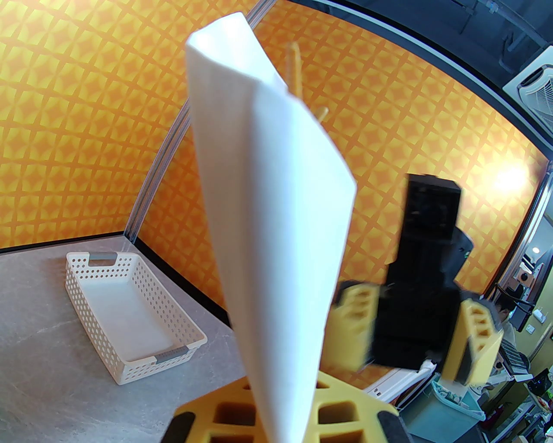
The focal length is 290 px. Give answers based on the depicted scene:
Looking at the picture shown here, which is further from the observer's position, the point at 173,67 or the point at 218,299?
the point at 218,299

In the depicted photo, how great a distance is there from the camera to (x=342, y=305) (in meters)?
0.166

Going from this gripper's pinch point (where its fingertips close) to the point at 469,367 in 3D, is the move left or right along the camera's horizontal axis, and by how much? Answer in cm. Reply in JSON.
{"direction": "right", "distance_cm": 10.3}

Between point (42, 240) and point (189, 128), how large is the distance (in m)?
0.543

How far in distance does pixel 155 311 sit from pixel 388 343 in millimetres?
557

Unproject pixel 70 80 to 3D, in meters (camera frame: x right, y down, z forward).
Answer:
(-0.425, -0.308, 0.405)

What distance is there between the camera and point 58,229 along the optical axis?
59.3cm

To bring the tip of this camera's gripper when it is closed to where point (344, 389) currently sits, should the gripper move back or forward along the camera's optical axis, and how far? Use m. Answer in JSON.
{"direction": "back", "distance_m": 0.020}

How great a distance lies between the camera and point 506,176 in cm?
57.2

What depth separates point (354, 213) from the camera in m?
0.707

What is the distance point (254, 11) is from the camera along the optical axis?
0.689m

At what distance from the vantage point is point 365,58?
2.157 ft

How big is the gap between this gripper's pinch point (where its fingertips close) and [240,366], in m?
0.609

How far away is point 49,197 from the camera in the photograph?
51.6cm

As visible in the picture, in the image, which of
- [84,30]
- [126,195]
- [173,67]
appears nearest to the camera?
[84,30]

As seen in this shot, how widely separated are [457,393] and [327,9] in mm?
2906

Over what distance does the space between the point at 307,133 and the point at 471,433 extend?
3.207 meters

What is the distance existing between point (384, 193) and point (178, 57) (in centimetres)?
64.2

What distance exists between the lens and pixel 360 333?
5.62 inches

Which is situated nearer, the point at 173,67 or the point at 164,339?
the point at 164,339

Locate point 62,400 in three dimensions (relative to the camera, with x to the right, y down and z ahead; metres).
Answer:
(-0.333, 0.263, 0.280)

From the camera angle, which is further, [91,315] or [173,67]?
[173,67]

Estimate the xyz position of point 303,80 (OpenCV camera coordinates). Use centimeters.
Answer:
(7.1, -40.6, 71.1)

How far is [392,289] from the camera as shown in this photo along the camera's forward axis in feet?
0.654

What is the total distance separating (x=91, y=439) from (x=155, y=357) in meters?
0.195

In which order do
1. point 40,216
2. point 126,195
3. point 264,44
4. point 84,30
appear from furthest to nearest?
point 126,195 → point 264,44 → point 40,216 → point 84,30

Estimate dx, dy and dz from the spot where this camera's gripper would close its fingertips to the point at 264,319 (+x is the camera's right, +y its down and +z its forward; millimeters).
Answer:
(3, -32, -49)
